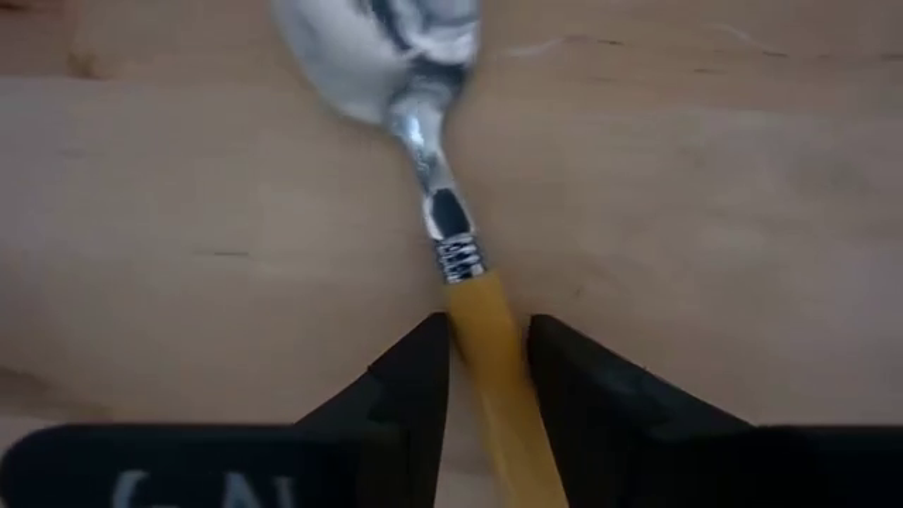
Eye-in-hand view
Query: how much distance between gripper fingers and the spoon at pixel column 422, row 85
I need it in centimetres. Tell me briefly.
Result: 6.0 cm away.
